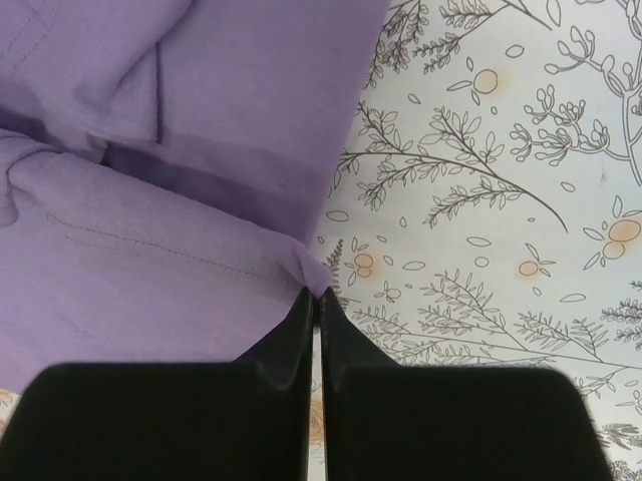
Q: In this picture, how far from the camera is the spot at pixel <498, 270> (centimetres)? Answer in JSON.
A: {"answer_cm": 18.9}
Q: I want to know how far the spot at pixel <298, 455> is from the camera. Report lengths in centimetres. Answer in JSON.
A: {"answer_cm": 6.4}
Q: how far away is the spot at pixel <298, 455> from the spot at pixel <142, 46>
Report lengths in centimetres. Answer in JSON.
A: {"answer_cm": 14.5}
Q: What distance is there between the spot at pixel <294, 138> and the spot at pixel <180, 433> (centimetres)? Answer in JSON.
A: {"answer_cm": 15.1}
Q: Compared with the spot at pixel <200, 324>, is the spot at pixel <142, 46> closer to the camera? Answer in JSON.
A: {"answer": true}
